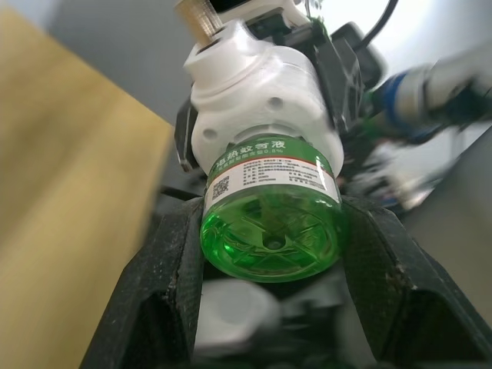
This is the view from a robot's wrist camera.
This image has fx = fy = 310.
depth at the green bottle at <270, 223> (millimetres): 83
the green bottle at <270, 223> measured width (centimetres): 4
